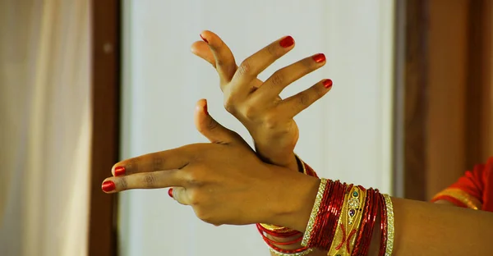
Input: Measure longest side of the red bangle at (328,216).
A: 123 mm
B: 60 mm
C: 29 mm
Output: B
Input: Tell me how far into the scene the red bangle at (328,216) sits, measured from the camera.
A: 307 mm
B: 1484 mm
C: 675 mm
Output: C
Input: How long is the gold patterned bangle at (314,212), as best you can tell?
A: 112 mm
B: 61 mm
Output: B
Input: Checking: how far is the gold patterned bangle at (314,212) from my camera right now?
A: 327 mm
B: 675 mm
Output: B
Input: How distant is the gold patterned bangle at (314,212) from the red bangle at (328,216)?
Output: 13 mm
